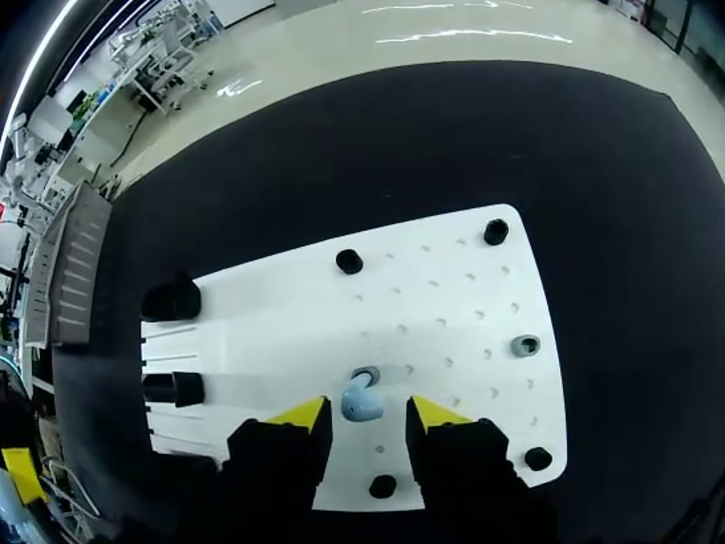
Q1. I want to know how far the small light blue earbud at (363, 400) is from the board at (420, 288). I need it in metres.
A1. About 0.066 metres.

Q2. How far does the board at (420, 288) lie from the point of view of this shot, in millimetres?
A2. About 146 millimetres.

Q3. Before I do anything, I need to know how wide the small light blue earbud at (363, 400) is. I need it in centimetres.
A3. About 1.6 centimetres.

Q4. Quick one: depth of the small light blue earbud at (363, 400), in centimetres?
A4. About 10.8 centimetres.

